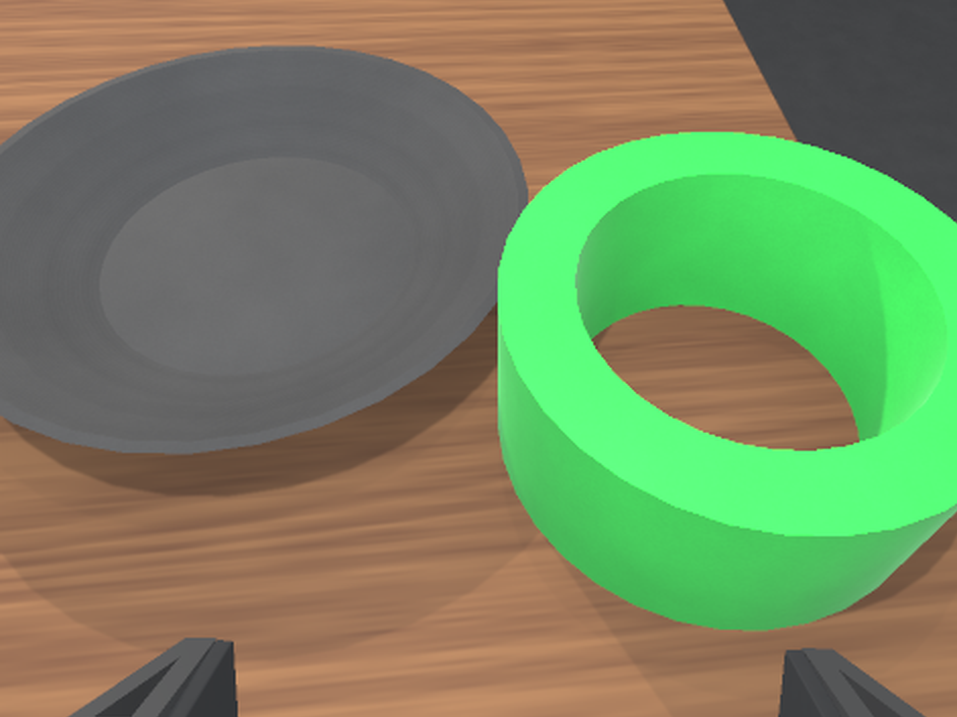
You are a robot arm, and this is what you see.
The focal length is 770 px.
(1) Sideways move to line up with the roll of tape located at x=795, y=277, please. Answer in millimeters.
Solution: 73 mm to the right, roughly.
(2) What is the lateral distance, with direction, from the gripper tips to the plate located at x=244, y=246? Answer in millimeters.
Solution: Looks like 80 mm to the left.
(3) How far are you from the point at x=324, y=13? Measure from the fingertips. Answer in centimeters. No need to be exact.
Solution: The fingertips are 29 cm from the point at x=324, y=13.
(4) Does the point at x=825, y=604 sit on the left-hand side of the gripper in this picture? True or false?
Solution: false
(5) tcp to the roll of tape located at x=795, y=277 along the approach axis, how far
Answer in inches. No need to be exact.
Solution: Roughly 5 in ahead of the tips.
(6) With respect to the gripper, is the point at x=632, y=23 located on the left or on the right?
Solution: right
